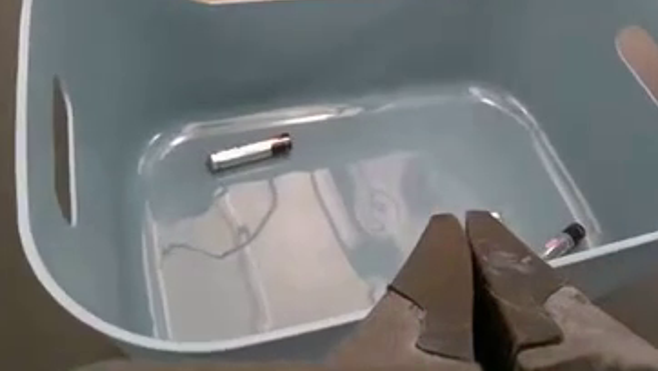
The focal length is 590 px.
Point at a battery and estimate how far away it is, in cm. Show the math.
Pixel: (269, 148)
Opposite edges: (207, 165), (291, 142)
Span in the image = √((291 − 207)² + (165 − 142)²) = 87 px
Actual span ≈ 4.6 cm
Distance = focal length × actual span ÷ span in the image = 590 × 4.6 ÷ 87 = 31.2 cm
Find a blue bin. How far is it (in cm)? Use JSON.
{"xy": [528, 95], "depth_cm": 38.2}
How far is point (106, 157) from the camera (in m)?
0.278
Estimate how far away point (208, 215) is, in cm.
29.6
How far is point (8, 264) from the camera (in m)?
0.262
